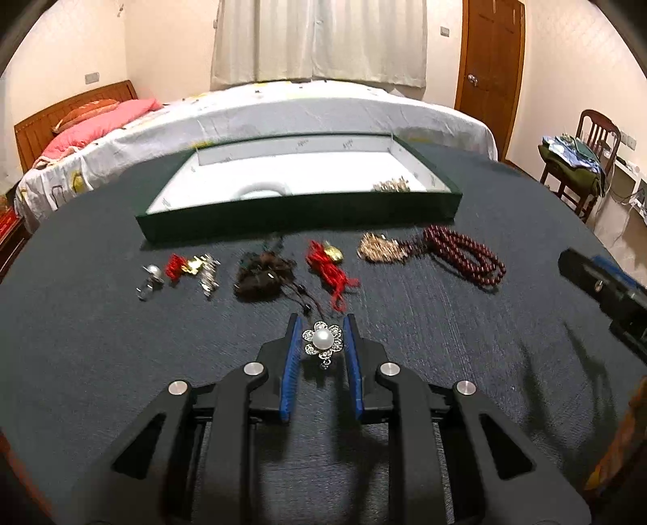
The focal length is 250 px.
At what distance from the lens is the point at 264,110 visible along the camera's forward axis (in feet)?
1.718

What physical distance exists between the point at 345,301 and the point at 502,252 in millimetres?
176

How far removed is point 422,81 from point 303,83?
0.985 meters

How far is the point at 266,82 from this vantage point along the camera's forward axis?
4.908 feet

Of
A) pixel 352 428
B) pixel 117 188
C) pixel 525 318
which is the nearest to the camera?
pixel 352 428

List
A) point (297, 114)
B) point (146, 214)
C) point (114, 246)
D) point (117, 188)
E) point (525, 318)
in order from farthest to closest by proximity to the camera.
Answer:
point (297, 114), point (117, 188), point (114, 246), point (146, 214), point (525, 318)

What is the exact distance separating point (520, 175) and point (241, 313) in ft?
1.870

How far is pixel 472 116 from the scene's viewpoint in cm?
174.3

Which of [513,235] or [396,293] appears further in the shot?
[513,235]

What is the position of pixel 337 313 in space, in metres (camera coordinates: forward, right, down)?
(0.159, 0.009, 0.034)

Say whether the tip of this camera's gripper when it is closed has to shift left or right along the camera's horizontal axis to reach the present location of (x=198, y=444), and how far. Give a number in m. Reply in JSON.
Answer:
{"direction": "left", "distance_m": 0.036}

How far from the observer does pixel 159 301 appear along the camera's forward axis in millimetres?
161

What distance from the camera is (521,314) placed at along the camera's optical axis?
15.1 centimetres

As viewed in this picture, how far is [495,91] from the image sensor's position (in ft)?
4.974

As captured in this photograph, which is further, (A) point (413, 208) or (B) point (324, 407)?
(A) point (413, 208)

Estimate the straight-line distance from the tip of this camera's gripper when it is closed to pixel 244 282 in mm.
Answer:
70

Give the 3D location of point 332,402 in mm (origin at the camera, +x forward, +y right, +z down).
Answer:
(117, 5, 75)

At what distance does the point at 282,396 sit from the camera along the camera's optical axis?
0.217 feet

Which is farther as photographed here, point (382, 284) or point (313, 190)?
point (313, 190)

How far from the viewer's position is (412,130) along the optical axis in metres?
0.560

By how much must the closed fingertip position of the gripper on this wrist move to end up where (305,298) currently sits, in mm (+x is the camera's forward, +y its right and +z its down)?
(38, -12, -10)

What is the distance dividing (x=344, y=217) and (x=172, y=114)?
34.15 inches

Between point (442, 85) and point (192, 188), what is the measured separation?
2274 mm

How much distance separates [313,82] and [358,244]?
181.2 cm

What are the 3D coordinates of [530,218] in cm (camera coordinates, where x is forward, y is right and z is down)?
(26.2, 29.9, -6.2)

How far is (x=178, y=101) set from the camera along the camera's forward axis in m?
1.448

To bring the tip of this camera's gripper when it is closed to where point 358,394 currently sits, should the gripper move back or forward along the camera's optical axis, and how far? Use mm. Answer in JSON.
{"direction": "back", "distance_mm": 63}
